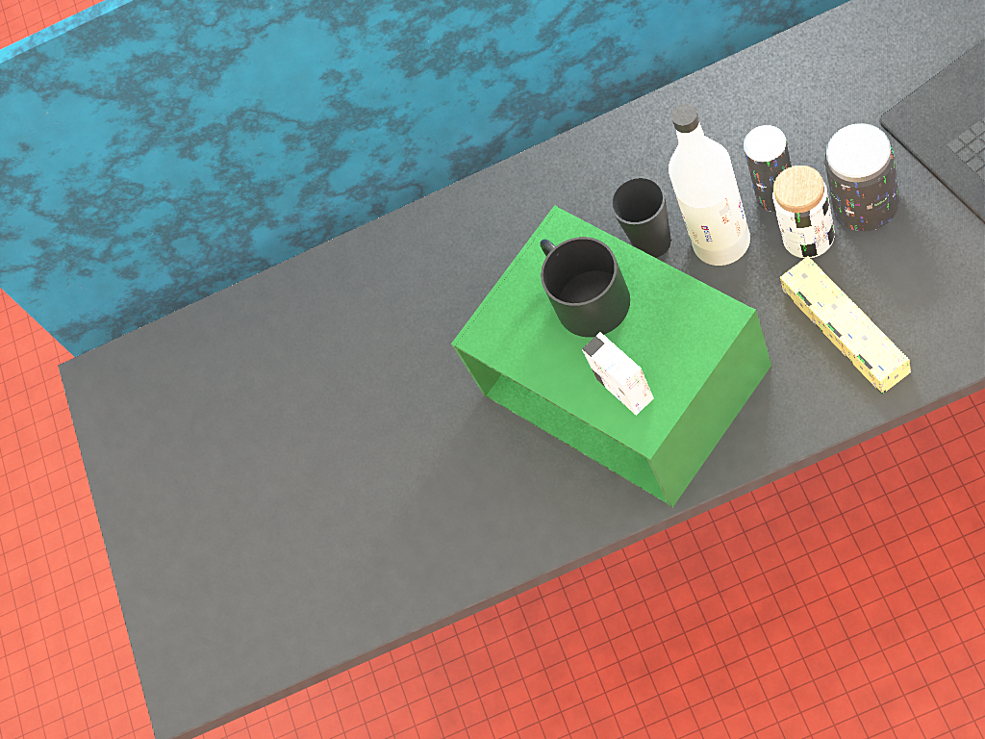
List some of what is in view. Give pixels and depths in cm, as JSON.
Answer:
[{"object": "bottle", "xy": [707, 192], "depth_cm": 216.6}]

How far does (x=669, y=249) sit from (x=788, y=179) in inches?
8.48

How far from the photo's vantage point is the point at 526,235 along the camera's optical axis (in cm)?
242.3

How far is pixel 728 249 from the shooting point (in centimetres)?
229.4

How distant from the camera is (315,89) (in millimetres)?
2351

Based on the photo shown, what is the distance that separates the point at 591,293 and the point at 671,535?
1.09m

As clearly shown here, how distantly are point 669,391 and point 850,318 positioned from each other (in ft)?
0.90

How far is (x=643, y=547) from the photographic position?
318.0 cm

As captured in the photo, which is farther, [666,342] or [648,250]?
[648,250]

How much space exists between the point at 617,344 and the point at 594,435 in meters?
0.17

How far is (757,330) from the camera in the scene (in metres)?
2.15

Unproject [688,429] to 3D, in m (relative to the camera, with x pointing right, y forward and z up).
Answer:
(0.232, 2.118, -0.071)

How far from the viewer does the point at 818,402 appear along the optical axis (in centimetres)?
221.0

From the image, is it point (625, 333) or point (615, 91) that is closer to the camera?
point (625, 333)

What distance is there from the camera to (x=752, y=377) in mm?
2213

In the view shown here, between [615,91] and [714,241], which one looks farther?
[615,91]

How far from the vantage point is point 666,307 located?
7.037 feet

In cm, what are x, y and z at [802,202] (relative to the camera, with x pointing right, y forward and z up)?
(38.0, 218.6, 20.4)
